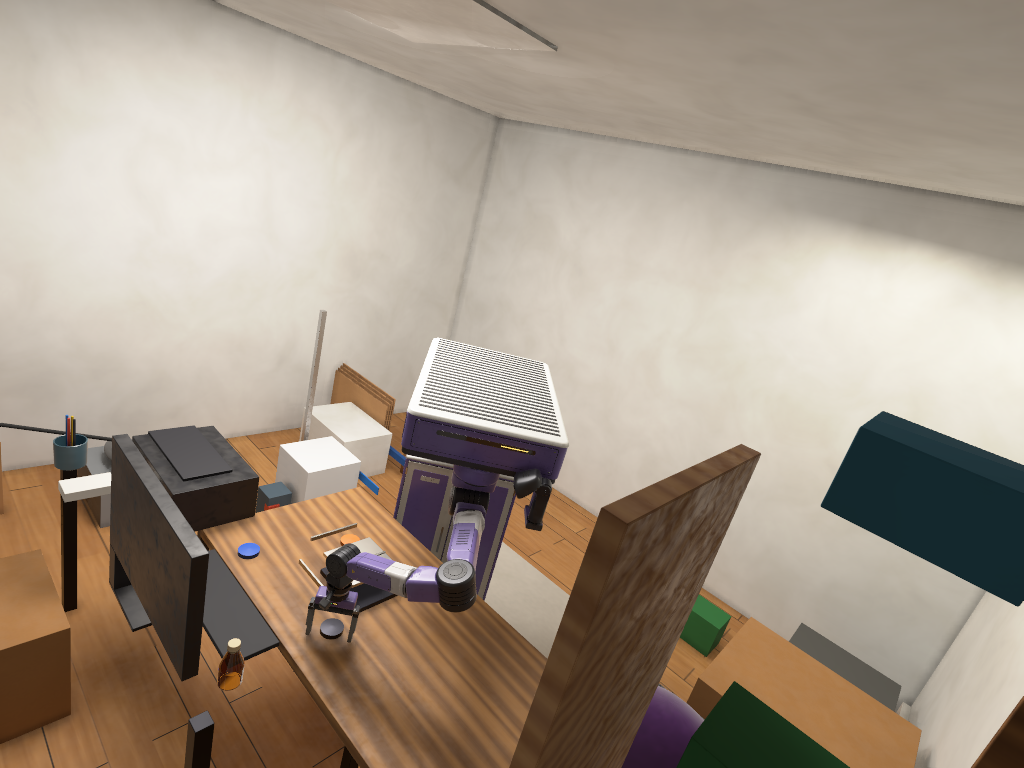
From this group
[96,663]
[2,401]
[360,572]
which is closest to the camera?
[360,572]

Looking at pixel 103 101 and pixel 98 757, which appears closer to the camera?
pixel 98 757

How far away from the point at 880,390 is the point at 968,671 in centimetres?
132.2

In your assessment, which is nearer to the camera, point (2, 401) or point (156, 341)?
point (2, 401)

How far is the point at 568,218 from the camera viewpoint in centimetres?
414.4

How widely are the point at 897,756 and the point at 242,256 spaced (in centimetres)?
404.2

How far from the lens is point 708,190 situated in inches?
135.65

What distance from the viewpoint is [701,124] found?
8.704 ft

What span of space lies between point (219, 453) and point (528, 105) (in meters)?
2.73

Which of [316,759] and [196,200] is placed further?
[196,200]

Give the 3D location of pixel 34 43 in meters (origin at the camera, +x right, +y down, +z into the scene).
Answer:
(-2.121, -1.512, 2.478)

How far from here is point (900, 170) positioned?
248.2 cm

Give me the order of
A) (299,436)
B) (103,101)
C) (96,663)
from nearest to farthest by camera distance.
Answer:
1. (96,663)
2. (103,101)
3. (299,436)

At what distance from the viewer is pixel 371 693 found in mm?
1505

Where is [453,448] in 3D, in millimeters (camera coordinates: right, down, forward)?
(-174, 192, 1659)

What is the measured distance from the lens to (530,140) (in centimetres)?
431.7

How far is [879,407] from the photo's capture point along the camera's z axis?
294.6 cm

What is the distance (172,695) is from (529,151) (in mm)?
3984

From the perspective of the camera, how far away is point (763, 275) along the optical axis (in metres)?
3.27

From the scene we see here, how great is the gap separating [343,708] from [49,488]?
102.25 inches

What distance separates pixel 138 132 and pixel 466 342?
108.15 inches

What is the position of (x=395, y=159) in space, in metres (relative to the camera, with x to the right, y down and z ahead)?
(-0.832, -1.603, 3.983)

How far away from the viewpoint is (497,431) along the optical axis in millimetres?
1645
